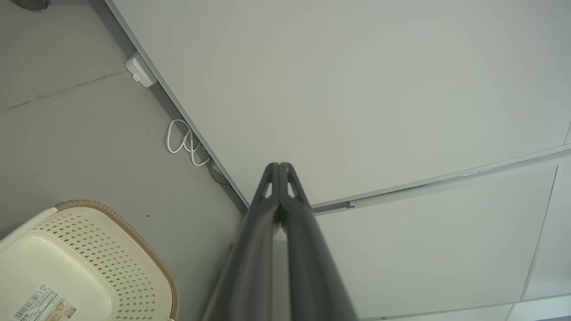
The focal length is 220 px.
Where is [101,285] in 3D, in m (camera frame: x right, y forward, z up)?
(-0.365, 0.413, -0.262)

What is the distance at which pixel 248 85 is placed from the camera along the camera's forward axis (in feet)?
2.181

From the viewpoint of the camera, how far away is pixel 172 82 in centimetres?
67.8

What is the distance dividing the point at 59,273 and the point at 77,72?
446mm

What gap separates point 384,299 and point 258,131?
1301 mm

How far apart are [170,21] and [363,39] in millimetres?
525

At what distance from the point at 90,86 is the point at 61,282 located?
44.1cm

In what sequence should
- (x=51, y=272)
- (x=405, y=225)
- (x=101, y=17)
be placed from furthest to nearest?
(x=405, y=225) → (x=101, y=17) → (x=51, y=272)

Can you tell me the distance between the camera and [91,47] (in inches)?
21.74

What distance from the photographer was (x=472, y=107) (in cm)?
64.7

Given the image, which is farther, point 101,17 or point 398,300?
point 398,300

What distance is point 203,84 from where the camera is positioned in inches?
26.52

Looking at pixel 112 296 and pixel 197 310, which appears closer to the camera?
pixel 112 296

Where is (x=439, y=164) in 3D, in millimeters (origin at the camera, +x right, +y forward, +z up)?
(549, 768, -38)

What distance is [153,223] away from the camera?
0.589 m

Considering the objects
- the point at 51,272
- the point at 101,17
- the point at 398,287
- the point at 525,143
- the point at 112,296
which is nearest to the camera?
the point at 51,272

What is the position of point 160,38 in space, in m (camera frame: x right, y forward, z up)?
(-0.355, 0.606, 0.328)

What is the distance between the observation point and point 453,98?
63.8 cm

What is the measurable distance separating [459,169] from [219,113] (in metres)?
0.872

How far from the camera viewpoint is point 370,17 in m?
0.544

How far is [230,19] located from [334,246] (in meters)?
1.030

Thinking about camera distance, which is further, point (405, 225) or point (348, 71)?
point (405, 225)

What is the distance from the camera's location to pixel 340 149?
30.16 inches
